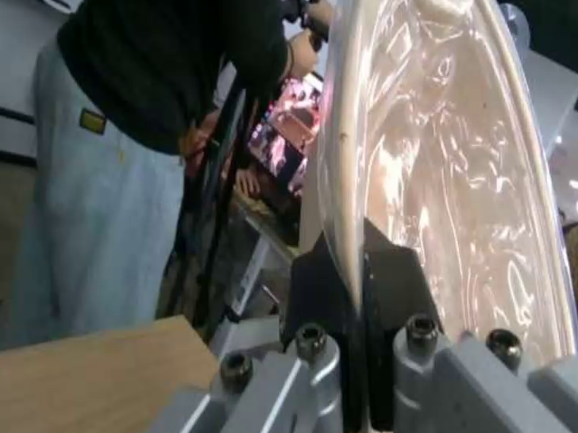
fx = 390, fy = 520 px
- nearer to lens (the spot at pixel (23, 280) / the spot at pixel (56, 107)): the spot at pixel (56, 107)
- nearer to lens (the spot at pixel (224, 37) / the spot at pixel (161, 224)): the spot at pixel (224, 37)
- nearer to lens (the spot at pixel (129, 0) / the spot at pixel (14, 109)): the spot at pixel (129, 0)
